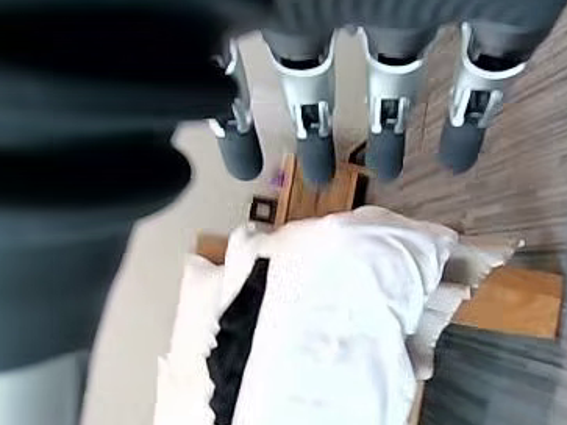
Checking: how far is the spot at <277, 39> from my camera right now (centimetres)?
about 12.8cm
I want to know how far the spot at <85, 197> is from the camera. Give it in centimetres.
about 7.3cm
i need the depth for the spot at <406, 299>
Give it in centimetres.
about 77.3cm
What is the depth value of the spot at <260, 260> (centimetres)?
about 88.8cm
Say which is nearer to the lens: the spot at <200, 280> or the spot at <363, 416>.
the spot at <363, 416>
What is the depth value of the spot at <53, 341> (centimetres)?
about 9.6cm
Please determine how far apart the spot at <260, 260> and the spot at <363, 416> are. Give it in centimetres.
about 32.2cm
